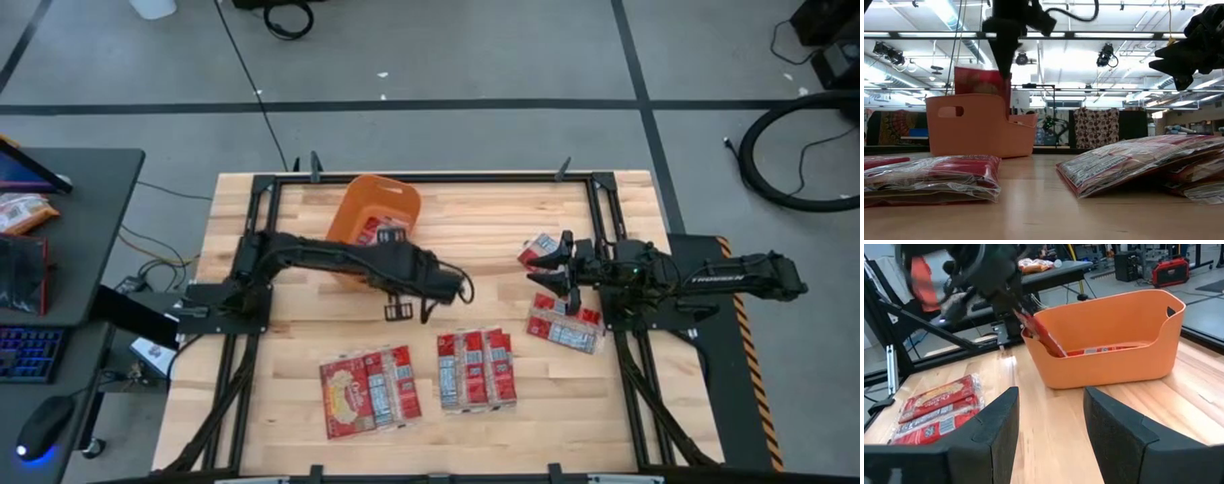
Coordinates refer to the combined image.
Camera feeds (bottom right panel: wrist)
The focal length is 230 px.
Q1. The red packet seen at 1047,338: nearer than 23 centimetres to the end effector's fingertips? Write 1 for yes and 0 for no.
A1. 0

